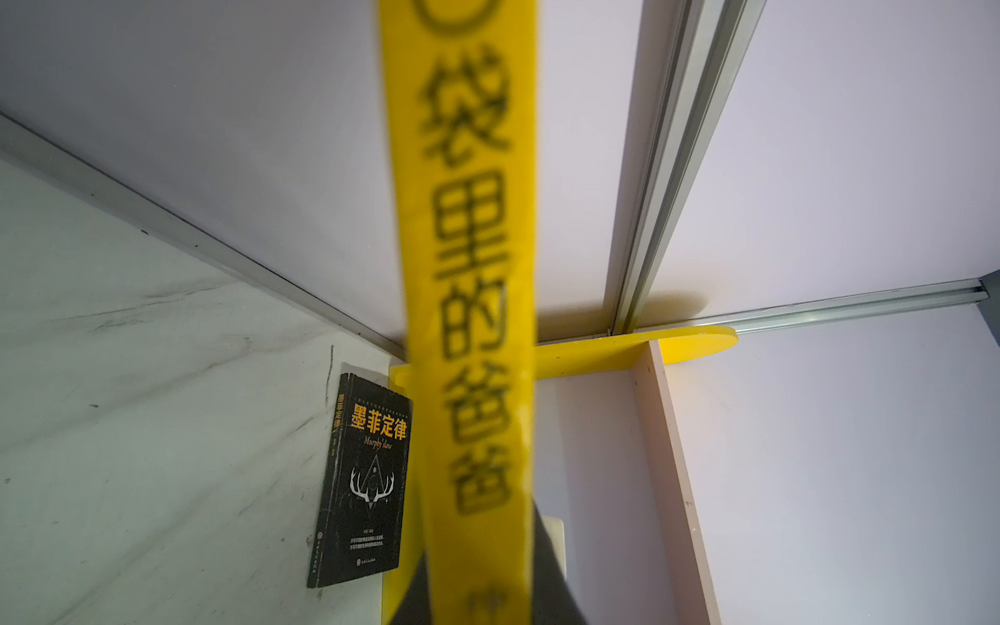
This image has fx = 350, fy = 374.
If I want the fingers aimed exactly at the black book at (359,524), how do I shift them without going forward, in cm?
=> 15.4 centimetres to the left, 31.9 centimetres down.
How much approach distance remains between the fingertips and the black book, in cm?
=> 21.0 centimetres.
